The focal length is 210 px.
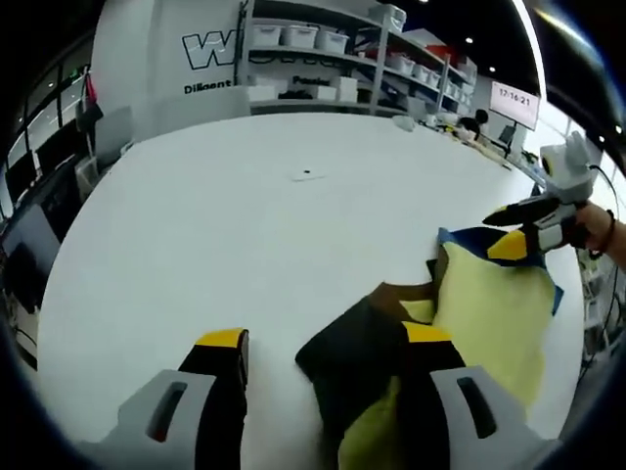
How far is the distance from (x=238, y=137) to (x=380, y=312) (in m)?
0.515

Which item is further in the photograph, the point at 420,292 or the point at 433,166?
the point at 433,166

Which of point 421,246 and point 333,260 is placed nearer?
point 333,260

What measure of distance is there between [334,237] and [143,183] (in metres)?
0.367

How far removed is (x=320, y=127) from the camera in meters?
0.583

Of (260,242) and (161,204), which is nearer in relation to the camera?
(260,242)

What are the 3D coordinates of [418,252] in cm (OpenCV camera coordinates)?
(11.1, 1.9, 21.0)

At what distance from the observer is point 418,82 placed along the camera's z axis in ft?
7.037

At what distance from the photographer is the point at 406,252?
0.208m

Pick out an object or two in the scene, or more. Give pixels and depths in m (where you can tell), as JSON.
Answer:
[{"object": "table", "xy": [245, 225], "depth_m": 0.217}, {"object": "garment", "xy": [489, 313]}]

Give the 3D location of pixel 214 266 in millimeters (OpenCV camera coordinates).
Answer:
(-94, 29, 172)

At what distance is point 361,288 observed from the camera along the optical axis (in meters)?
0.170

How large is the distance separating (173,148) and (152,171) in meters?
0.155

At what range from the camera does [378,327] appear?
127mm

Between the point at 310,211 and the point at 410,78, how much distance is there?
3.042 m

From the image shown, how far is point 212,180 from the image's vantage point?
289 millimetres

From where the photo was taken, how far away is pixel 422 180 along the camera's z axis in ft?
1.182

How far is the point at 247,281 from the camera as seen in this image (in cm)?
16.5
